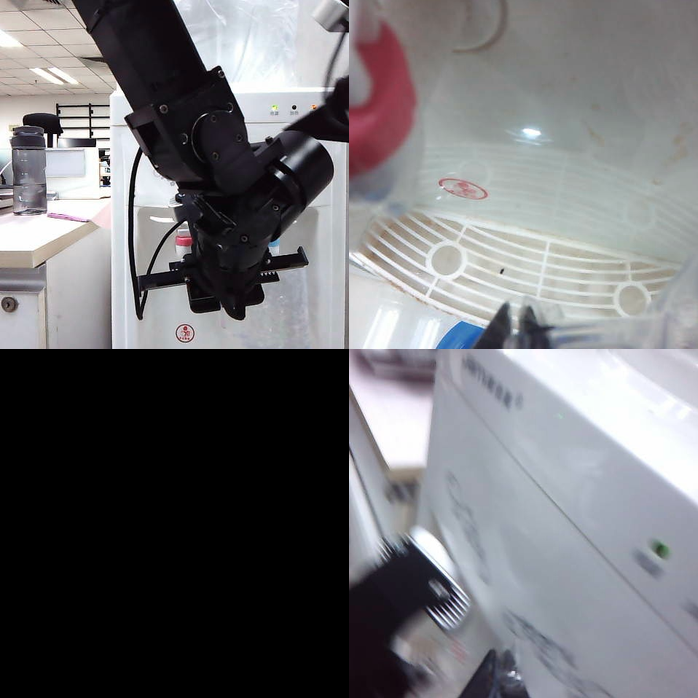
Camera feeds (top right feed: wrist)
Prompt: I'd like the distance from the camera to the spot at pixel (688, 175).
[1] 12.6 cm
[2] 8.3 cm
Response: 1

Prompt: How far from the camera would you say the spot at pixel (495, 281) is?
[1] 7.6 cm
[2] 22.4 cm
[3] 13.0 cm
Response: 2

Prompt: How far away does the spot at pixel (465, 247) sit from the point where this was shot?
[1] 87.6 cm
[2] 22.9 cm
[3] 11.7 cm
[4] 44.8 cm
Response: 2

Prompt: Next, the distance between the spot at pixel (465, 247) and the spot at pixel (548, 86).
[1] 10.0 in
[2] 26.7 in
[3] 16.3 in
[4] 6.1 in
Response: 4

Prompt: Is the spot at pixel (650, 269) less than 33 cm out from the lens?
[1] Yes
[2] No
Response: 1

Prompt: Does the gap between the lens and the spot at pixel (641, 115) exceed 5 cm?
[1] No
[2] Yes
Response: 2

